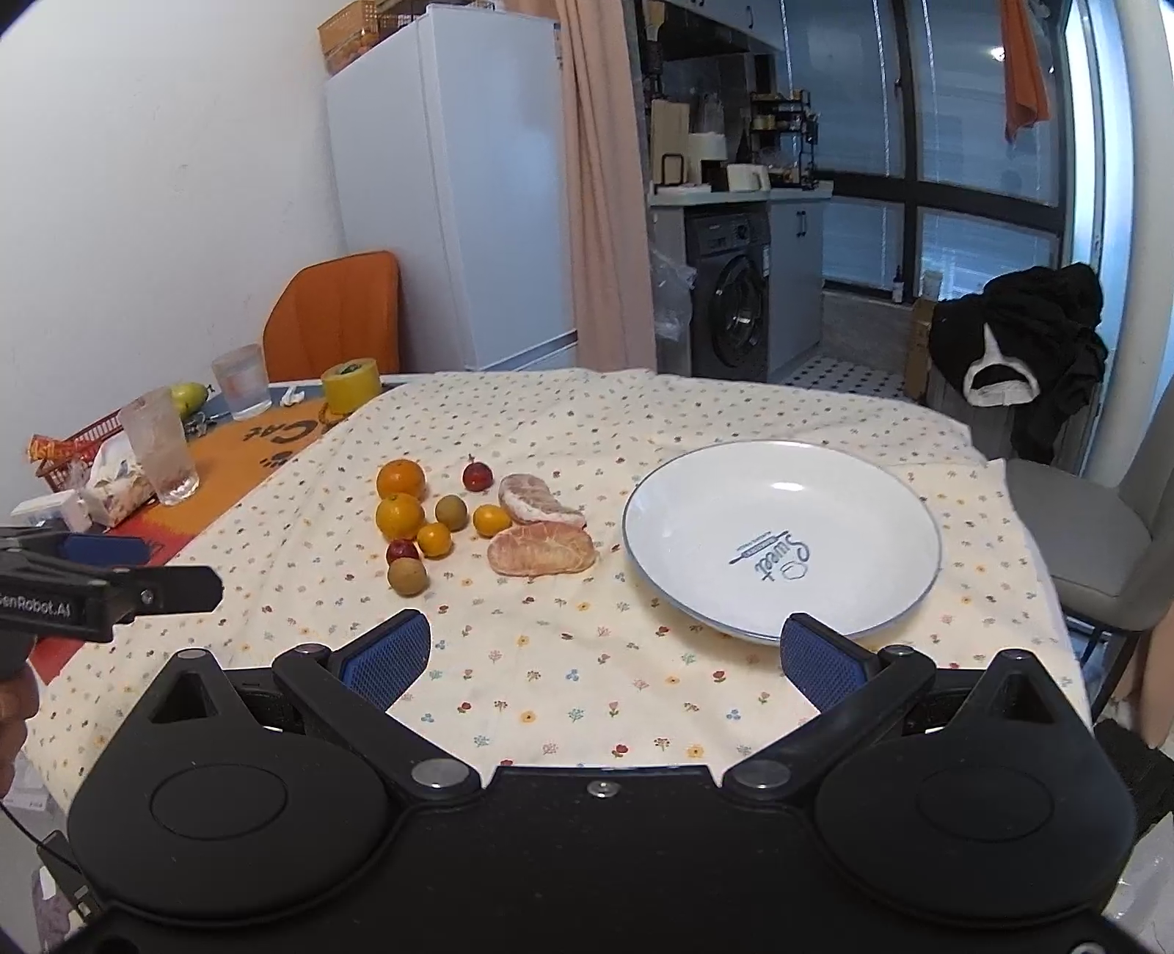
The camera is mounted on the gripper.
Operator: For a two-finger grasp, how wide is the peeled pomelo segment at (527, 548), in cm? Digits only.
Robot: 3.6
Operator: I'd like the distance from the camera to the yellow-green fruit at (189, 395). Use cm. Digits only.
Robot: 73.8
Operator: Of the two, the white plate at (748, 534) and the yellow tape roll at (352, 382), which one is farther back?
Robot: yellow tape roll
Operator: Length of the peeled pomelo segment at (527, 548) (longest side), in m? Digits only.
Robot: 0.073
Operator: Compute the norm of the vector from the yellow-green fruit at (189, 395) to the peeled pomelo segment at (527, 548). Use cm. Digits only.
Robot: 78.7
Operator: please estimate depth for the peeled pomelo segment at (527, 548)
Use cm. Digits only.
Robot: 36.7
